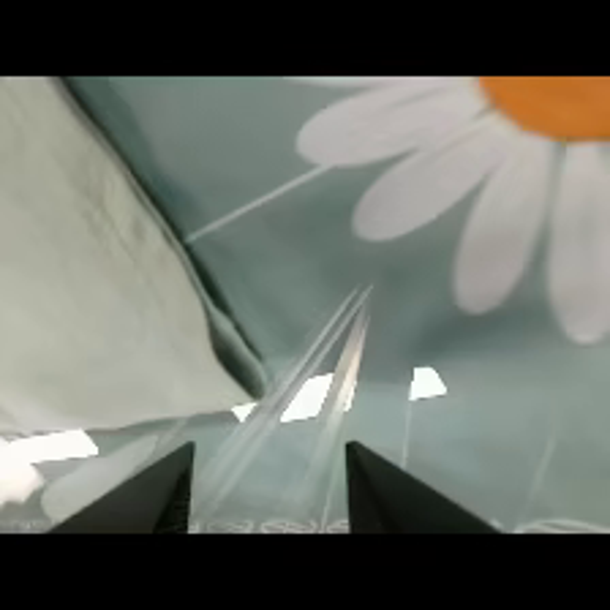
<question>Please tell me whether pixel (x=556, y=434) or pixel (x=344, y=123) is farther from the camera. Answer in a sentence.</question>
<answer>The more distant is pixel (x=556, y=434).</answer>
